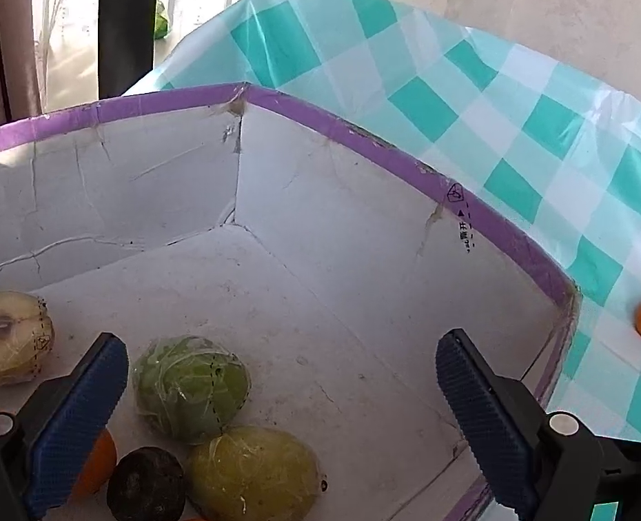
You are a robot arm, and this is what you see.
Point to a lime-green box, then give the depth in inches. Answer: I don't see a lime-green box.
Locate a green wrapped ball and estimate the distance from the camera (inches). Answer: (189, 398), 7.1 inches
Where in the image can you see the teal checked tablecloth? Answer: (626, 195)
